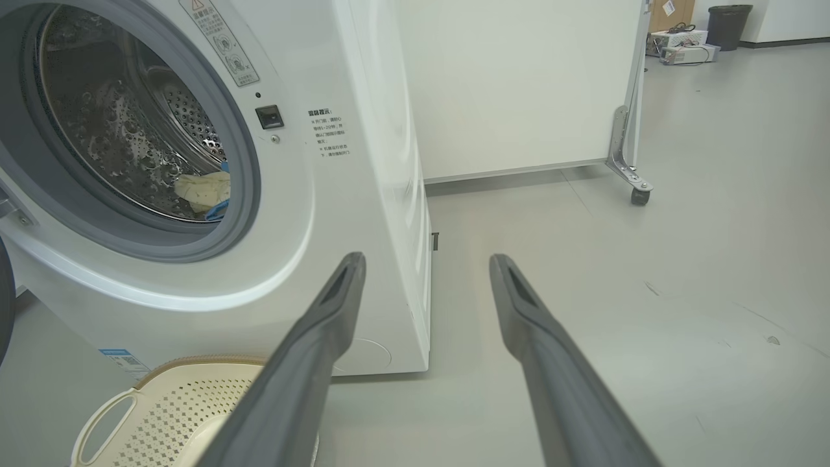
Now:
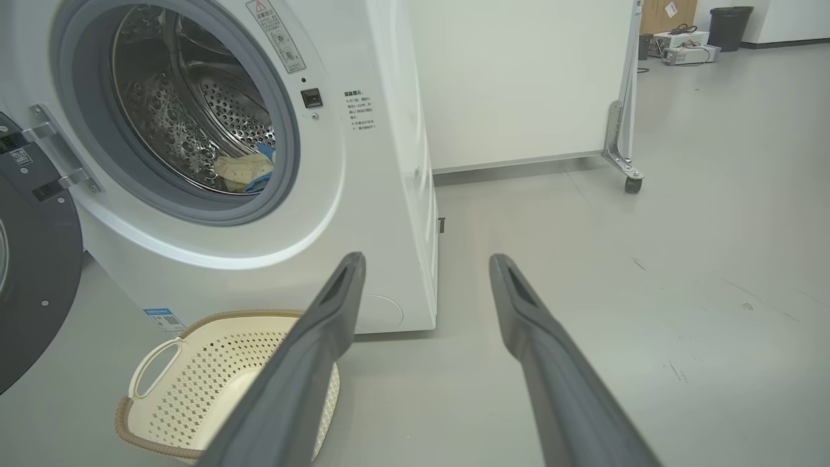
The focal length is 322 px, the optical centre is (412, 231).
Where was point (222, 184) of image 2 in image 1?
[187, 205]
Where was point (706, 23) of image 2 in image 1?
[704, 21]
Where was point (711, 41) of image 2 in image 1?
[709, 40]
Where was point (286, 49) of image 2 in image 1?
[233, 57]
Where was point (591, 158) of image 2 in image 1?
[594, 166]
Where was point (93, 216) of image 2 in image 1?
[26, 252]
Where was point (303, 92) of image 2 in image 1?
[259, 110]
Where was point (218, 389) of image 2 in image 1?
[182, 441]
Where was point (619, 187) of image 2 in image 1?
[625, 199]
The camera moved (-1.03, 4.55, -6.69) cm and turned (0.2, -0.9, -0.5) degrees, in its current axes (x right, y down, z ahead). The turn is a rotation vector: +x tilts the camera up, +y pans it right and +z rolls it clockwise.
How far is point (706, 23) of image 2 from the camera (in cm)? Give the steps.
Match in image 1: (704, 21)
Lens distortion: too large to triangulate
Depth by eye ≈ 211.5 cm
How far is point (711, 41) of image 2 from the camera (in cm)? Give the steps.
Match in image 1: (709, 40)
Lens distortion: too large to triangulate
Depth by eye ≈ 205.5 cm
